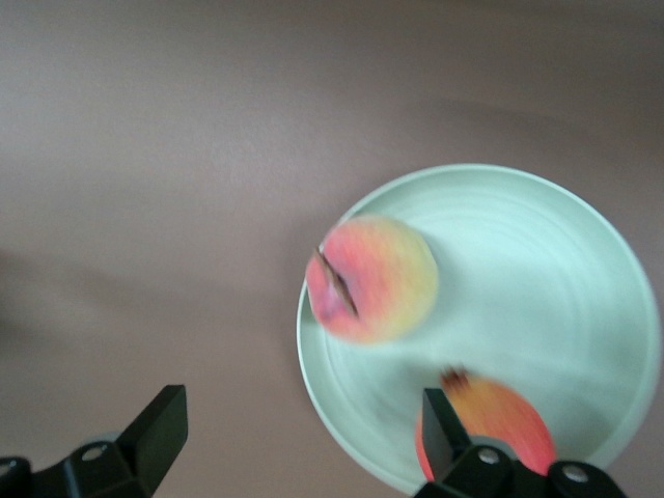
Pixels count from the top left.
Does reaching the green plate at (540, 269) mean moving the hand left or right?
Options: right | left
right
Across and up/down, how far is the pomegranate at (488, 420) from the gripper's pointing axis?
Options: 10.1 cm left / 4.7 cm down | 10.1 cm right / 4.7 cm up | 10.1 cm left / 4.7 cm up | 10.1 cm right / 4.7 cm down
10.1 cm right / 4.7 cm down
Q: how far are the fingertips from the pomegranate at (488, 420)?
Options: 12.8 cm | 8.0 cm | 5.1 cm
12.8 cm
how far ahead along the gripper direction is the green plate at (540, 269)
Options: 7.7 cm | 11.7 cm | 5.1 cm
11.7 cm
